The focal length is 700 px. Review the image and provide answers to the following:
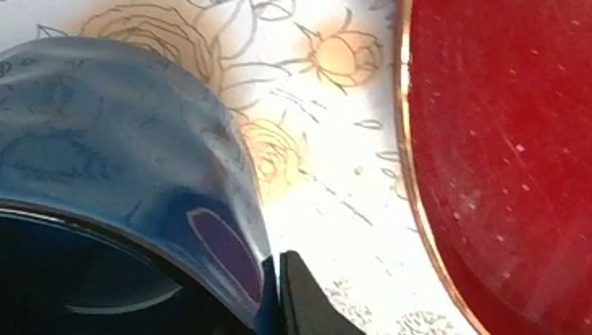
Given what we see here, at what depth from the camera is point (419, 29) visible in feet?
0.62

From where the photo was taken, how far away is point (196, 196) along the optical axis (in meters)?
0.11

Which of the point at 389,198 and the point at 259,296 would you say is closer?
the point at 259,296

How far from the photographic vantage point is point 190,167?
12.2 cm

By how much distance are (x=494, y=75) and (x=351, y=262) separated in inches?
2.86

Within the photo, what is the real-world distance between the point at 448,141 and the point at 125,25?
0.324 ft

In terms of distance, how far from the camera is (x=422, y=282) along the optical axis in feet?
0.77

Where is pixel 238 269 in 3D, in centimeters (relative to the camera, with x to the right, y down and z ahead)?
(-0.9, 1.6, 11.0)

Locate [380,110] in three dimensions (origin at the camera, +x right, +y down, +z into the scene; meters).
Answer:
(0.024, -0.016, 0.203)

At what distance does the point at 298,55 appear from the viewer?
0.624ft

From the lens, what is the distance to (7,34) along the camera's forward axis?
0.558ft

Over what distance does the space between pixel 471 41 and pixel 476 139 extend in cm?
3.1

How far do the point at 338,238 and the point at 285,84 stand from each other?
5.5 centimetres

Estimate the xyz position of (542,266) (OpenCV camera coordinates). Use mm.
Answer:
(83, 33, 237)

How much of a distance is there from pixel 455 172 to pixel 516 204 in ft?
0.09

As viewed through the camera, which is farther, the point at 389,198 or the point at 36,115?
the point at 389,198

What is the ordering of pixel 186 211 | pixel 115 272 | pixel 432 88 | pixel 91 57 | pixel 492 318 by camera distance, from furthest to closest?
1. pixel 492 318
2. pixel 432 88
3. pixel 115 272
4. pixel 91 57
5. pixel 186 211

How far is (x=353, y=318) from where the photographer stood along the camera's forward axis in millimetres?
234

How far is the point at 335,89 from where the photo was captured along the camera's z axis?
0.647 feet

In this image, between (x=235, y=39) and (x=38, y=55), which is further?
(x=235, y=39)

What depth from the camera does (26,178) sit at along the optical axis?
0.306 feet

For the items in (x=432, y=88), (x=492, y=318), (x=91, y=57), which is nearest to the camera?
(x=91, y=57)

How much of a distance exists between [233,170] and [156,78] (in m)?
0.03
